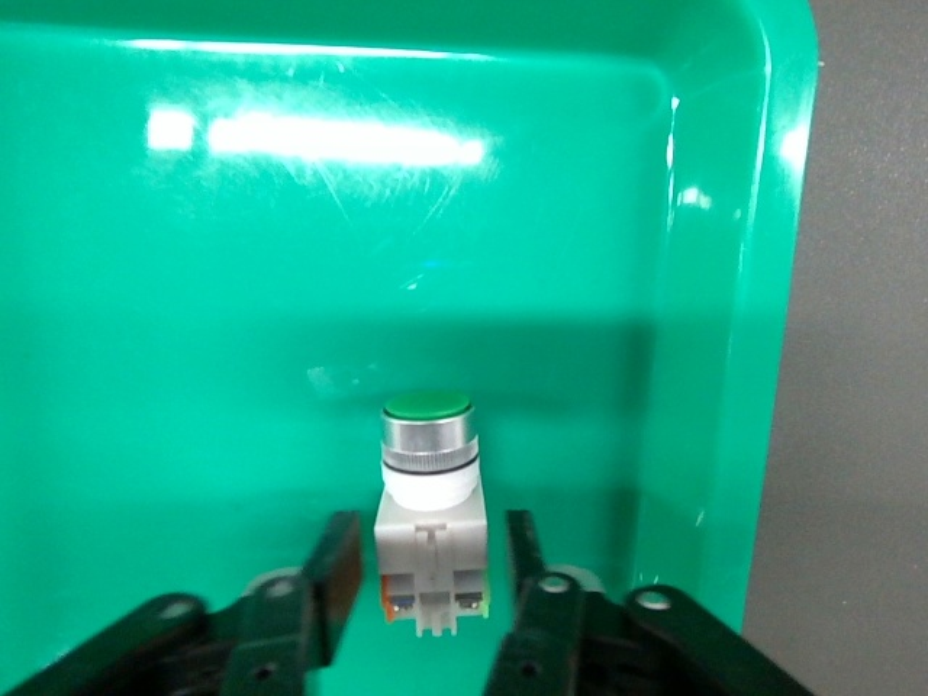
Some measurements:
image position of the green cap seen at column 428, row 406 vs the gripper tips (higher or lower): higher
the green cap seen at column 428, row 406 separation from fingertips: 0.047 meters
